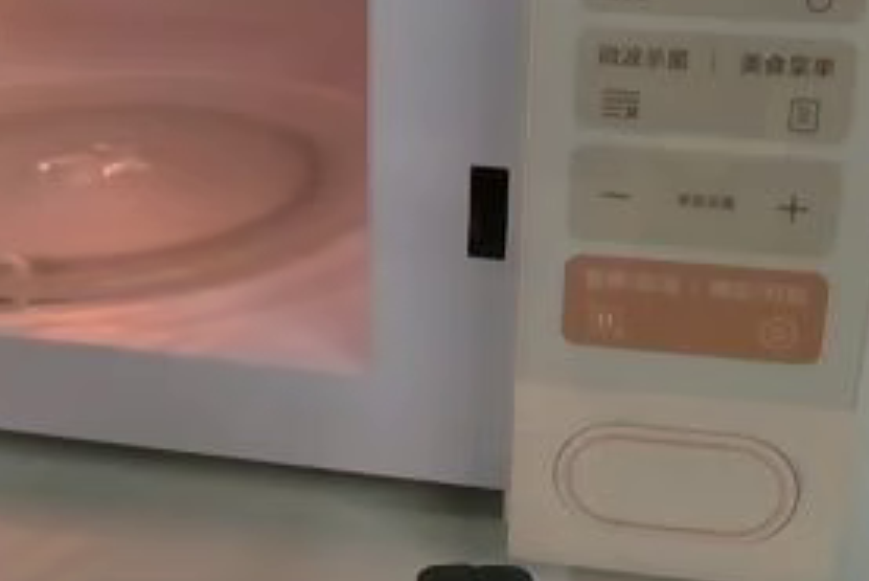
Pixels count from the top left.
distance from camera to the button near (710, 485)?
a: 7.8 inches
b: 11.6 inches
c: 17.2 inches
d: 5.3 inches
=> b
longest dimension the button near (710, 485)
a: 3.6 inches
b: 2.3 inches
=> b
